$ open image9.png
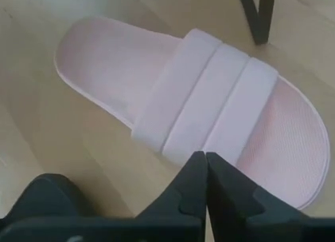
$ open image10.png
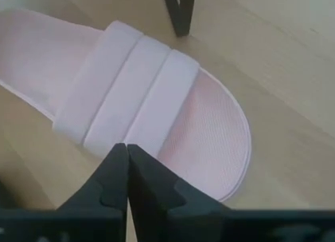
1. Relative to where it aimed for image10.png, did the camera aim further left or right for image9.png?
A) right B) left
B
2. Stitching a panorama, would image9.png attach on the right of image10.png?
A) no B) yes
A
